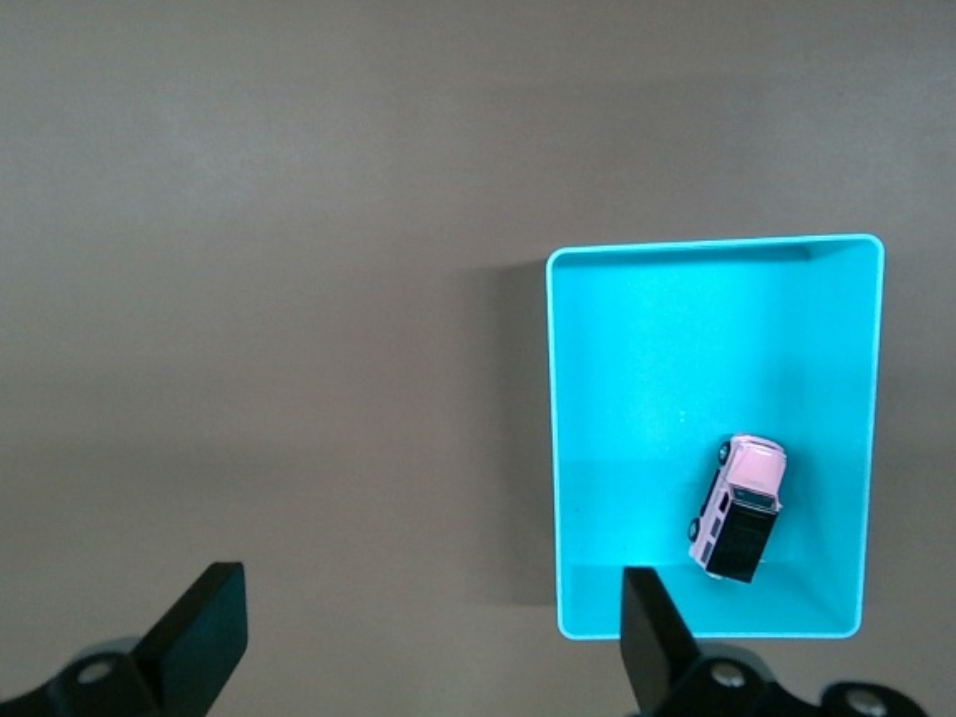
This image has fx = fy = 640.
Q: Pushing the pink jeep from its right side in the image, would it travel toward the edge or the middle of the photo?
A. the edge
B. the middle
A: B
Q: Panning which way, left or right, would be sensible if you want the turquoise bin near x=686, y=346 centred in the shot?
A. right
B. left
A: A
